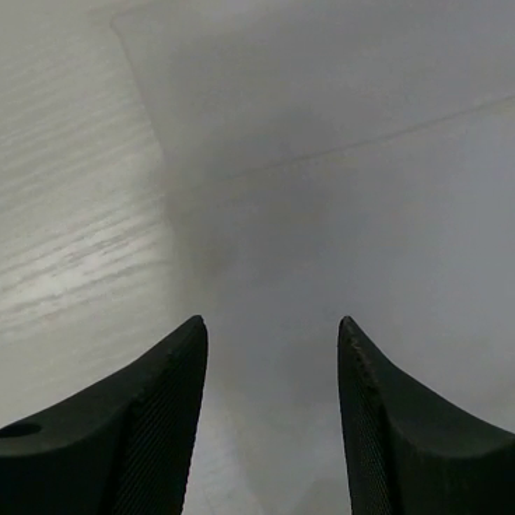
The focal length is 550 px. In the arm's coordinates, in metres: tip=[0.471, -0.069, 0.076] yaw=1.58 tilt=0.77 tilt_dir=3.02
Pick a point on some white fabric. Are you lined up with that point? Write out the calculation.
White fabric: pixel (454, 135)
Going straight down, the gripper lands at: (256, 286)
Gap right in the picture ≈ 0.075 m
Gap up in the picture ≈ 0.058 m
Picture right, in the arm's axes = (cos(yaw), sin(yaw)) = (cos(1.58), sin(1.58)) = (-0.009, 1.000)
Picture up, in the arm's axes = (-sin(yaw), cos(yaw)) = (-1.000, -0.009)
Move = gap right × picture right + gap up × picture up = 0.075 × (-0.009, 1.000) + 0.058 × (-1.000, -0.009) = (-0.059, 0.074) m
New position = tip + move = (0.471, -0.069) + (-0.059, 0.074) = (0.412, 0.005) m
Distance to move = √((-0.059)² + 0.074²) = 0.095 m
Lined up (within 0.02 m)? 0.095 ≥ 0.02, so no
